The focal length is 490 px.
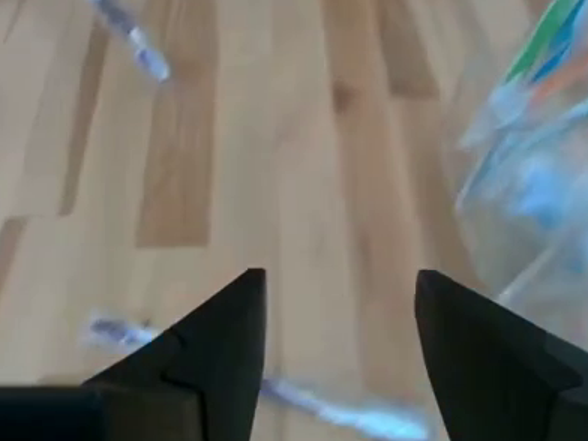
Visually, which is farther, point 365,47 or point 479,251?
point 365,47

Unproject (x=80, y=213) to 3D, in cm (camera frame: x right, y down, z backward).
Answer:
(-13.9, -0.4, -31.6)

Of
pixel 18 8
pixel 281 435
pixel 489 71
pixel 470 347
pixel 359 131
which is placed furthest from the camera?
pixel 18 8

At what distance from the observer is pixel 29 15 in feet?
1.343

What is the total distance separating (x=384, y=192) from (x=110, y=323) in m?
0.187

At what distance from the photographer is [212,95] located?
1.197ft

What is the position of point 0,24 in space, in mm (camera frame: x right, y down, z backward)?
(-248, -166, -404)

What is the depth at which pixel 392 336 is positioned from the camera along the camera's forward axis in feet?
0.909

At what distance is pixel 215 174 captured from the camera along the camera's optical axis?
1.083ft

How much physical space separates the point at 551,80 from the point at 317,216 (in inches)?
6.11

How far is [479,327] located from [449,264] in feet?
0.756

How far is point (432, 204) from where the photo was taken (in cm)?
31.8

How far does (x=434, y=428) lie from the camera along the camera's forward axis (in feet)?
0.833

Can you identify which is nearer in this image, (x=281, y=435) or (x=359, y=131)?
(x=281, y=435)

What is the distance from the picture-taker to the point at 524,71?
0.269 m

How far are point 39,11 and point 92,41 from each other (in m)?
0.065

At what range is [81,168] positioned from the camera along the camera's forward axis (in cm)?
33.3

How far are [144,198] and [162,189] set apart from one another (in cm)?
1.3

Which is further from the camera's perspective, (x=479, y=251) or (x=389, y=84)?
(x=389, y=84)

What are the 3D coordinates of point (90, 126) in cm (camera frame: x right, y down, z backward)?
(-14.7, -6.8, -35.1)

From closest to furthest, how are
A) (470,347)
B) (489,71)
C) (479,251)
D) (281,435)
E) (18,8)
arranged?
(470,347) < (281,435) < (479,251) < (489,71) < (18,8)

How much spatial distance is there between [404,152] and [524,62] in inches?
3.85

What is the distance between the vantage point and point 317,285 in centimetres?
29.2
